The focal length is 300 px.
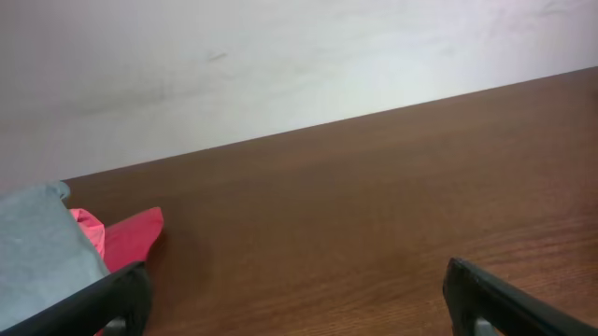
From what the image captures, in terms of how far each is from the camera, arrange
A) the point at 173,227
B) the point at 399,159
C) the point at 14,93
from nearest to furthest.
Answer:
the point at 173,227, the point at 399,159, the point at 14,93

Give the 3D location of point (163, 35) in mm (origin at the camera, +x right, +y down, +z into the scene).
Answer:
(-235, -229, 516)

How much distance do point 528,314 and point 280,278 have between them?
0.27 metres

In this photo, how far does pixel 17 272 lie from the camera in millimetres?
226

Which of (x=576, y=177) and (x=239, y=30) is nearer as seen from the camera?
(x=576, y=177)

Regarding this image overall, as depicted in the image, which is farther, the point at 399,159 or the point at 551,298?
the point at 399,159

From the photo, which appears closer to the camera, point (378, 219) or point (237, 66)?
point (378, 219)

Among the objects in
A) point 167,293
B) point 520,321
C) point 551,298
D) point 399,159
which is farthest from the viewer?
point 399,159

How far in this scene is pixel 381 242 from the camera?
328 millimetres

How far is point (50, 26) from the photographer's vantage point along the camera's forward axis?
19.14 inches

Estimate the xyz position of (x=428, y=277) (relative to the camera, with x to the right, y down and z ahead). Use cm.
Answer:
(11.9, 10.2, 28.1)

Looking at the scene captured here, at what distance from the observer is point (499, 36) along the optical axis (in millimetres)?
605

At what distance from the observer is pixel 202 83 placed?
0.56m

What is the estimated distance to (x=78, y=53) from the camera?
510 millimetres

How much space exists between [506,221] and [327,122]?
38.6 centimetres

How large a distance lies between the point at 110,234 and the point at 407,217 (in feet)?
1.15

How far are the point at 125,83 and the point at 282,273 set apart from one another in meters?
0.46

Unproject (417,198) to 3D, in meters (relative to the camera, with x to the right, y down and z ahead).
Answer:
(0.148, 0.038, 0.383)

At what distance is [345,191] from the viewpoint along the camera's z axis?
0.42 m

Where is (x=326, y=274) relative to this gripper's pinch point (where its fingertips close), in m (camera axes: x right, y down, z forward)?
(0.027, 0.073, 0.208)

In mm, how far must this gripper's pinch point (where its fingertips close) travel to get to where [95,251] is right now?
231

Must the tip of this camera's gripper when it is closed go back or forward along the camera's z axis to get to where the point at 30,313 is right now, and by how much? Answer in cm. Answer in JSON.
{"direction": "forward", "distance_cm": 10.8}

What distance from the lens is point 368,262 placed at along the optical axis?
307 mm

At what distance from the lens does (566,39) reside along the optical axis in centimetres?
63.0

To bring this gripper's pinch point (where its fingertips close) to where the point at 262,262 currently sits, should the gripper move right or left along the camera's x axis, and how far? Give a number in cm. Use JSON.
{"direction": "left", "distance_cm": 4.1}

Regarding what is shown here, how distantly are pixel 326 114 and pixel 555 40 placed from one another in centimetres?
50.3

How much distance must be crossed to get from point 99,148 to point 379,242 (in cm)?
56.0
